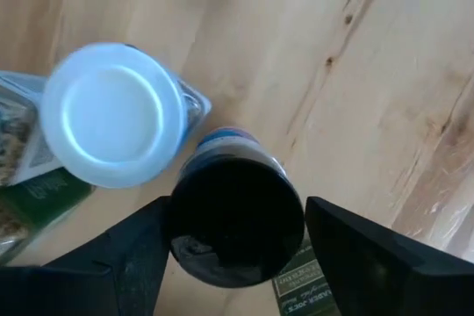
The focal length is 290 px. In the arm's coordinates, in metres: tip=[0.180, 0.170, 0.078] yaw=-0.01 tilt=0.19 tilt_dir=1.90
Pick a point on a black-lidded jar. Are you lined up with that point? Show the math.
Black-lidded jar: pixel (234, 219)
Going straight down, the gripper lands at: (242, 207)
Error right in the picture ≈ -0.003 m
Error up in the picture ≈ 0.003 m
Picture right, in the arm's axes = (cos(yaw), sin(yaw)) = (cos(-0.01), sin(-0.01)) = (1.000, -0.010)
Picture up, in the arm's axes = (-sin(yaw), cos(yaw)) = (0.010, 1.000)
Move = error right × picture right + error up × picture up = -0.003 × (1.000, -0.010) + 0.003 × (0.010, 1.000) = (-0.003, 0.003) m
New position = tip + move = (0.180, 0.170) + (-0.003, 0.003) = (0.177, 0.173) m
Distance to move = √((-0.003)² + 0.003²) = 0.004 m
Lined up (within 0.02 m)? 0.004 < 0.02, so yes
